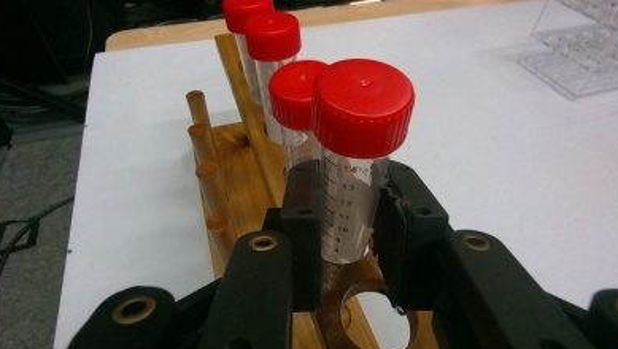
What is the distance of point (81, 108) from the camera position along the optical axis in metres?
1.226

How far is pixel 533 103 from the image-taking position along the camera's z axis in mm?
325

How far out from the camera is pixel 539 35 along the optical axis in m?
0.355

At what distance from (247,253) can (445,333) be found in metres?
0.045

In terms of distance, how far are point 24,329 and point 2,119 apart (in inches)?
31.04

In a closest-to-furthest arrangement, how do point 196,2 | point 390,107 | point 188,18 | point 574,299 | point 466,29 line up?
point 390,107
point 574,299
point 466,29
point 196,2
point 188,18

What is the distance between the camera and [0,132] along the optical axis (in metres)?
1.145

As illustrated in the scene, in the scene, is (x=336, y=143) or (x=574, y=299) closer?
(x=336, y=143)

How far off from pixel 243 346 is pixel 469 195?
0.232 meters

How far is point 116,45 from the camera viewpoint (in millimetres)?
424

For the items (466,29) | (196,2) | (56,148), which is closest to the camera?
(466,29)

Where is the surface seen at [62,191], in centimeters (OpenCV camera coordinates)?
(-74.3, 5.1, 105.0)

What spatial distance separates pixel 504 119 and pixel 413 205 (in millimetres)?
279

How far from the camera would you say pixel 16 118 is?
1240mm

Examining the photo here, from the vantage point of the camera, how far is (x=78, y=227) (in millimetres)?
222

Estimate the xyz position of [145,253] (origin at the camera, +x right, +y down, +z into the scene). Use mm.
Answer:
(-99, 48, 211)

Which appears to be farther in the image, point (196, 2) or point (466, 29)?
point (196, 2)

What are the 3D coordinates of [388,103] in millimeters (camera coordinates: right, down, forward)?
(16, -14, 68)

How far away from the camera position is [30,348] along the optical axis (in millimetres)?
753

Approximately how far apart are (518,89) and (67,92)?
1462mm

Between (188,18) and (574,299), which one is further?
(188,18)

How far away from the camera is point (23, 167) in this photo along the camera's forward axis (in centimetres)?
111.0

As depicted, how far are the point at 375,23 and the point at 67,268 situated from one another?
40.8 cm
